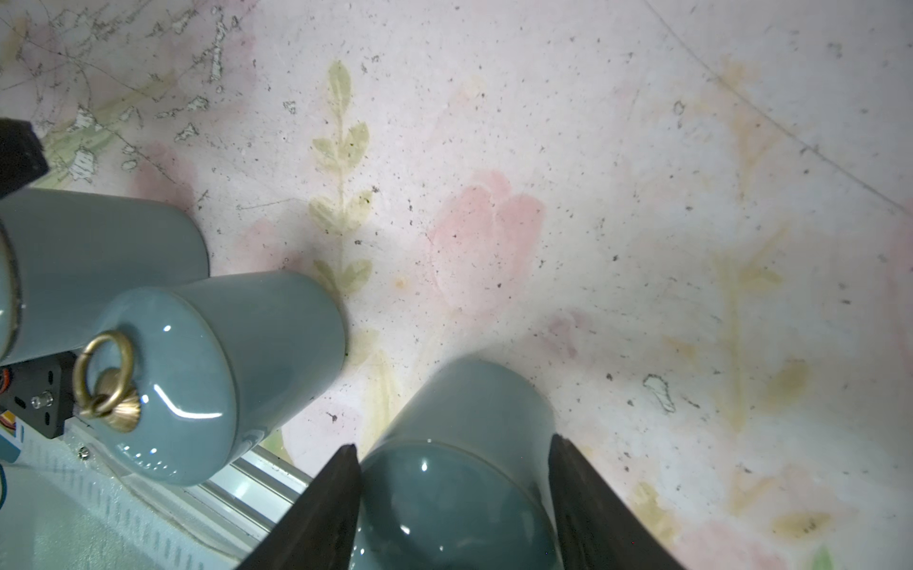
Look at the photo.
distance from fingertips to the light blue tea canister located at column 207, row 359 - 9.0 cm
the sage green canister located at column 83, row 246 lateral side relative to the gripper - Left
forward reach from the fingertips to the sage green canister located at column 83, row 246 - 7.3 cm
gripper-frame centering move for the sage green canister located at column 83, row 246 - Left 17.0 cm; up 3.5 cm
